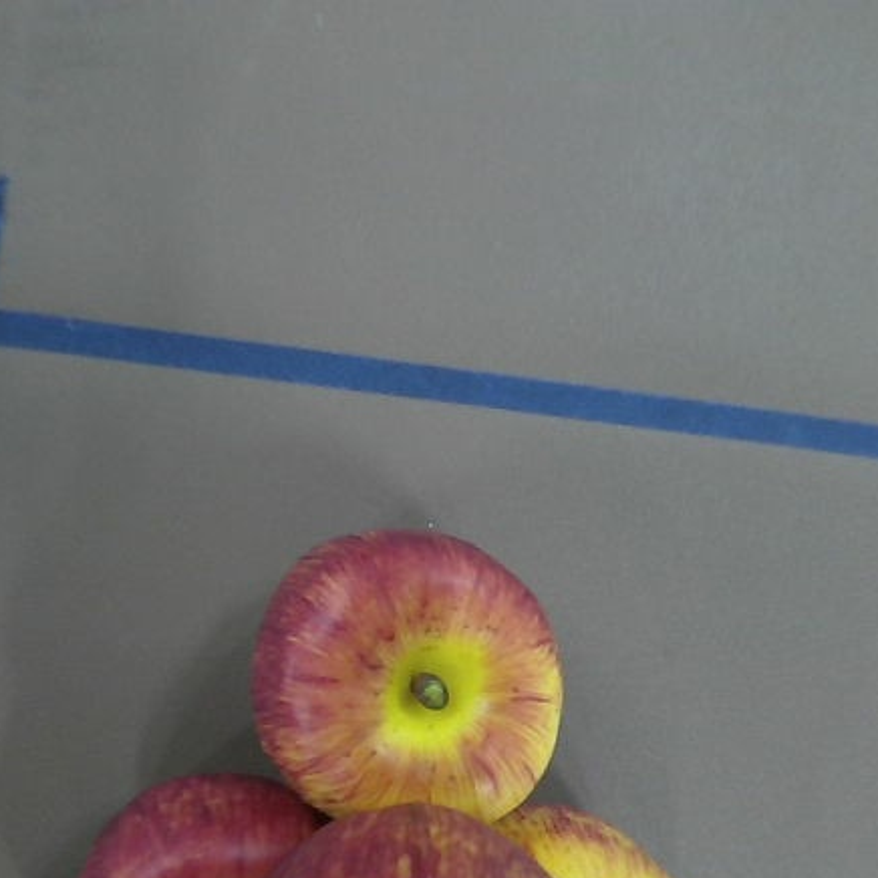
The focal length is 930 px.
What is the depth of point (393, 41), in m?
0.264
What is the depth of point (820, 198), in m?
0.271
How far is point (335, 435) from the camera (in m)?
0.257
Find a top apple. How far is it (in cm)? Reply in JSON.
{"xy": [409, 683], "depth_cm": 19.7}
